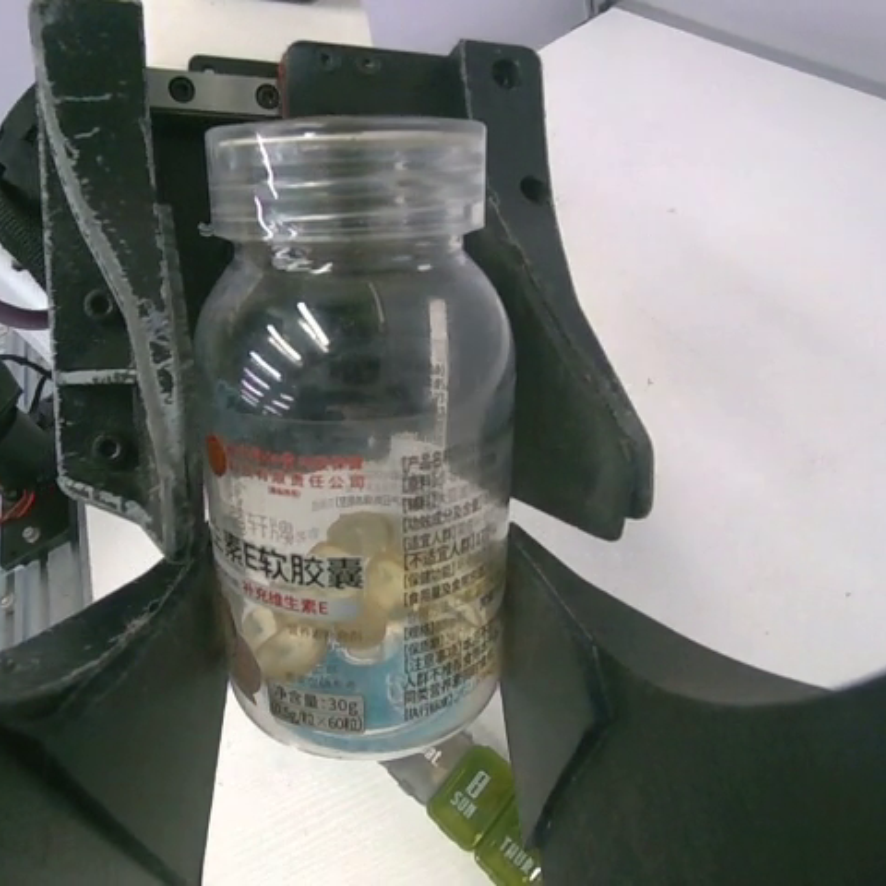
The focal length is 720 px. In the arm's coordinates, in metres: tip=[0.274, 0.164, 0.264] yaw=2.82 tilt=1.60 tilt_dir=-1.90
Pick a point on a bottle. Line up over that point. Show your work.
Bottle: pixel (357, 351)
Where the gripper would land: (367, 533)
Error right in the image: about 0.021 m
Error up in the image: about -0.012 m, ignoring height (the point only appears above the landing spot because of the viewpoint)
Image right, in the arm's axes = (cos(yaw), sin(yaw)) = (cos(2.82), sin(2.82)) = (-0.949, 0.316)
Image up, in the arm's axes = (-sin(yaw), cos(yaw)) = (-0.316, -0.949)
Move = error right * image right + error up * image up = 0.021 * (-0.949, 0.316) + (-0.012) * (-0.316, -0.949) = (-0.016, 0.018) m
Target = tip + move = (0.274, 0.164) + (-0.016, 0.018) = (0.258, 0.182) m
Distance to move = sqrt((-0.016)^2 + 0.018^2) = 0.024 m
Already lined up (within 0.02 m)? 0.024 >= 0.02, so no
